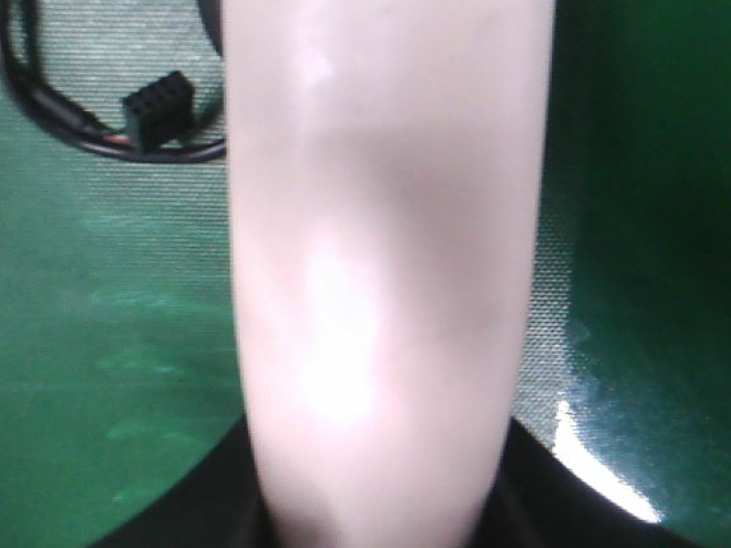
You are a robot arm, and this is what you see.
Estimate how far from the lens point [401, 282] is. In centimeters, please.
It's roughly 7.7 centimeters from the lens.
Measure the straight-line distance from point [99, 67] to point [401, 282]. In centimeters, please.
Estimated: 11.5 centimeters.
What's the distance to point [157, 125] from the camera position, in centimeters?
I'd say 14.7 centimeters.
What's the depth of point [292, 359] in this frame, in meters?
About 0.081 meters.
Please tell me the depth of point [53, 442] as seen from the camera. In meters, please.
Depth: 0.188 meters.
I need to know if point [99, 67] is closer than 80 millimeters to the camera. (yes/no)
No.
